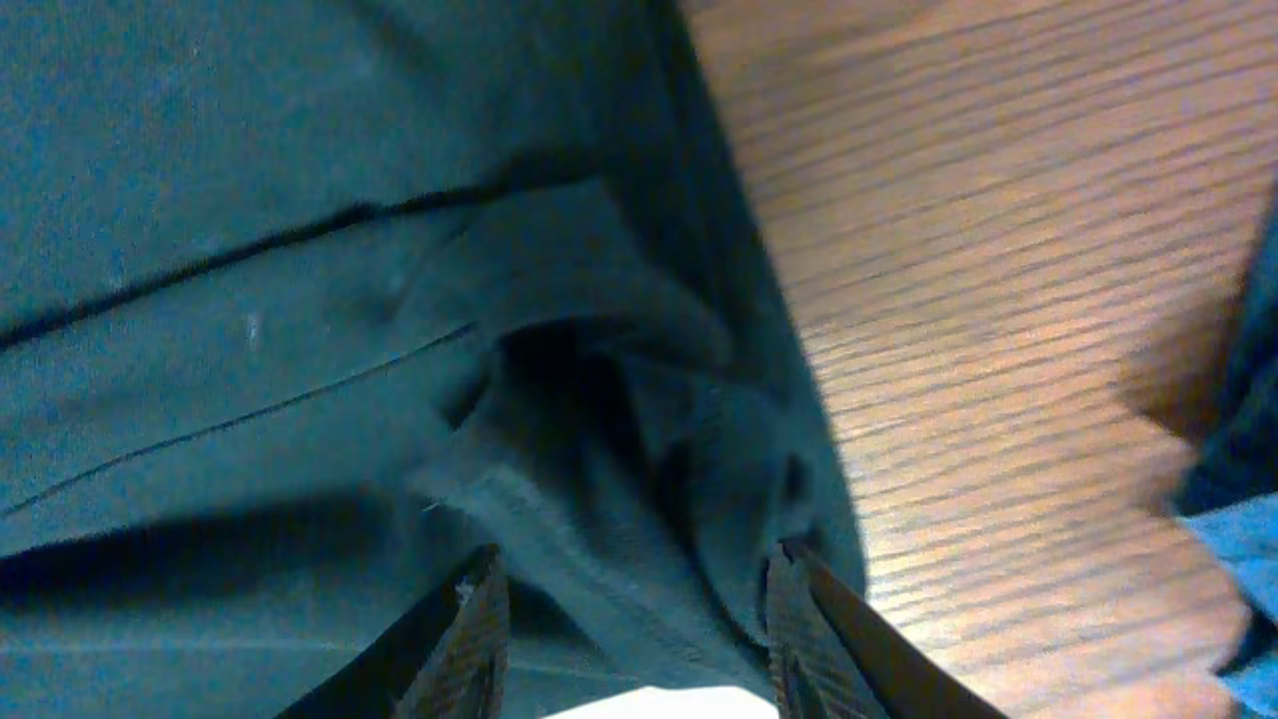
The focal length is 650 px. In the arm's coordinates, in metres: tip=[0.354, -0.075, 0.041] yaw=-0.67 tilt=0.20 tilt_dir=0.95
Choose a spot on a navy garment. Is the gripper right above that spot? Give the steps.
Navy garment: pixel (1227, 500)
Spot straight below the gripper: (636, 467)
Offset right in the picture ≈ 0.113 m
Offset up in the picture ≈ 0.002 m
Picture right, in the arm's axes = (cos(yaw), sin(yaw)) = (cos(-0.67), sin(-0.67)) = (0.784, -0.621)
Picture up, in the arm's axes = (-sin(yaw), cos(yaw)) = (0.621, 0.784)
Move = offset right × picture right + offset up × picture up = 0.113 × (0.784, -0.621) + 0.002 × (0.621, 0.784) = (0.090, -0.069) m
New position = tip + move = (0.354, -0.075) + (0.090, -0.069) = (0.444, -0.144) m
Distance to move = √(0.090² + (-0.069)²) = 0.113 m
Lined up (within 0.02 m)? 0.113 ≥ 0.02, so no
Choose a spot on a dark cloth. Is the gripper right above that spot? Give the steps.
Dark cloth: pixel (396, 338)
Spot straight below the gripper: (636, 467)
Offset right in the picture ≈ -0.052 m
Offset up in the picture ≈ 0.027 m
Picture right, in the arm's axes = (cos(yaw), sin(yaw)) = (cos(-0.67), sin(-0.67)) = (0.784, -0.621)
Picture up, in the arm's axes = (-sin(yaw), cos(yaw)) = (0.621, 0.784)
Move = offset right × picture right + offset up × picture up = -0.052 × (0.784, -0.621) + 0.027 × (0.621, 0.784) = (-0.024, 0.053) m
New position = tip + move = (0.354, -0.075) + (-0.024, 0.053) = (0.330, -0.022) m
Distance to move = √((-0.024)² + 0.053²) = 0.058 m
Lined up (within 0.02 m)? 0.058 ≥ 0.02, so no
